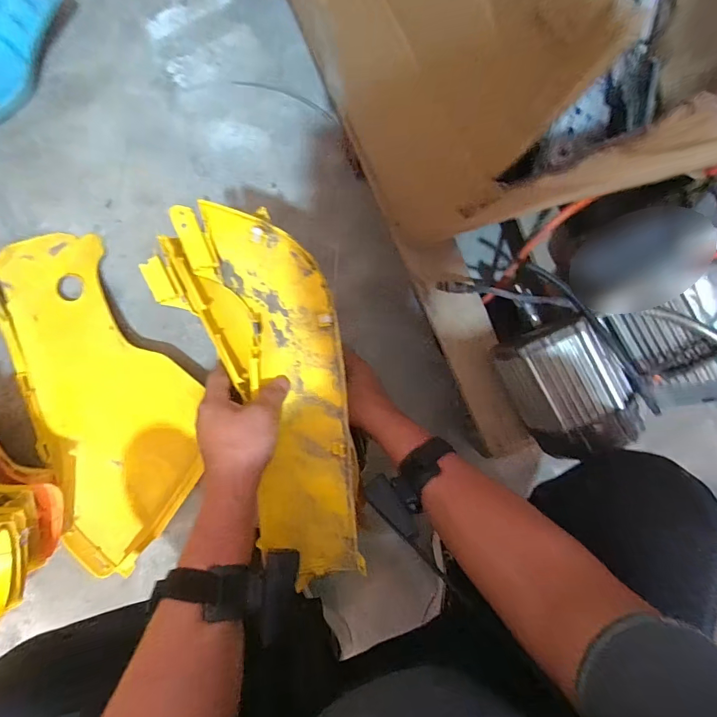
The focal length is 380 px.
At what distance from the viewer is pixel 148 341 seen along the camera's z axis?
0.62m

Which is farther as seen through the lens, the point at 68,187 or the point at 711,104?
the point at 68,187

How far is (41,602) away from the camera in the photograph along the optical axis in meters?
0.65

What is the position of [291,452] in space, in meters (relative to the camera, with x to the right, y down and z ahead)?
(-0.072, 0.101, 0.413)

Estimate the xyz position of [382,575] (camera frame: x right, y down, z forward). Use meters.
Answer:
(0.042, 0.383, 0.680)

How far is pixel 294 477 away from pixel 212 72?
60.6 cm

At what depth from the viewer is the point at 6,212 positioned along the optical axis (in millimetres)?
584

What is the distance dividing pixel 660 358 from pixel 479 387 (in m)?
0.21

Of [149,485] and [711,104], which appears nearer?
[711,104]

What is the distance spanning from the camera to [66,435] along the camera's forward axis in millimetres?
621

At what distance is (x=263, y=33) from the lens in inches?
22.71

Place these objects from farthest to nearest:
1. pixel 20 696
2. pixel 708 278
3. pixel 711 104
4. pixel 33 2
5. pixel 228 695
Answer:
pixel 33 2 → pixel 708 278 → pixel 20 696 → pixel 228 695 → pixel 711 104

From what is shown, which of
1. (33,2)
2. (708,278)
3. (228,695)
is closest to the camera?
(228,695)

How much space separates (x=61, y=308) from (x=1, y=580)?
0.37 m

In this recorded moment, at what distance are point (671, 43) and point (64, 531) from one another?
3.284 ft

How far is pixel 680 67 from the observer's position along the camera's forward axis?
1.248ft

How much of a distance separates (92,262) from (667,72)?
0.77m

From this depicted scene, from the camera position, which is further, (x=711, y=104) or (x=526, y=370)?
(x=526, y=370)

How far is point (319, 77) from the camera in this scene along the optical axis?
0.58 meters

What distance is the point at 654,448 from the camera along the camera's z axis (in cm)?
72.3

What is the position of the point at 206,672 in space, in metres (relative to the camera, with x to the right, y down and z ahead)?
(-0.103, 0.212, 0.260)

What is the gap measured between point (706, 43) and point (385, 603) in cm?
83.4

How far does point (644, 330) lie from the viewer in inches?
17.80
